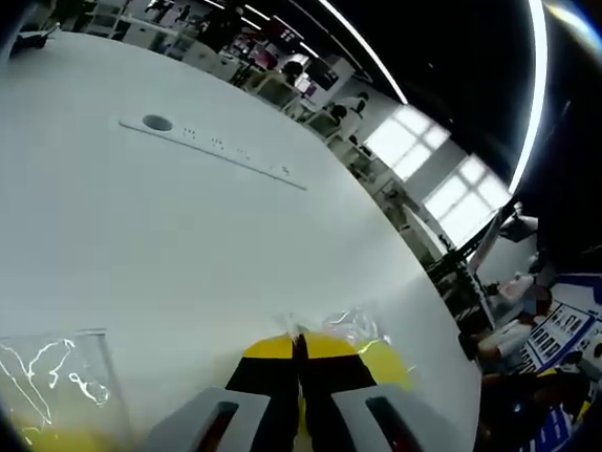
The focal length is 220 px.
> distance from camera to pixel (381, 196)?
Estimated at 4645 mm.
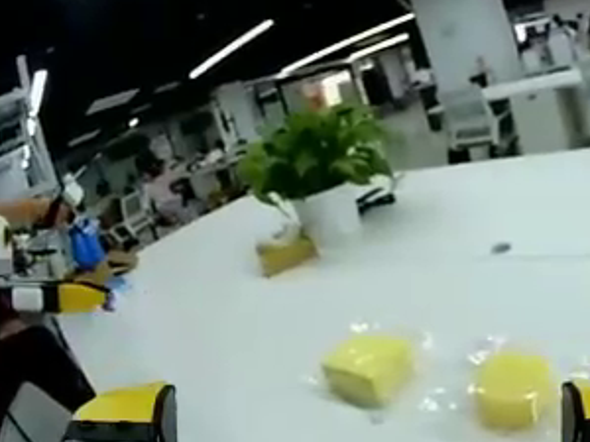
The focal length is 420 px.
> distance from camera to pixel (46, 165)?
Estimated at 2091 mm.
